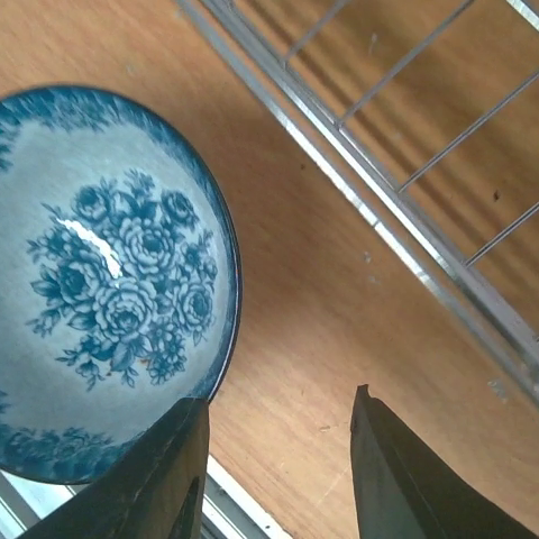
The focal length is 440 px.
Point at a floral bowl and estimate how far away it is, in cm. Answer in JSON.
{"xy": [82, 263], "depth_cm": 16.4}
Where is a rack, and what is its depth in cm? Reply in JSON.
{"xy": [521, 345], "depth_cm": 15.4}
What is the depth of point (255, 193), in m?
0.174
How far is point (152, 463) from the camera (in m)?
0.064
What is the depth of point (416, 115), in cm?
16.1
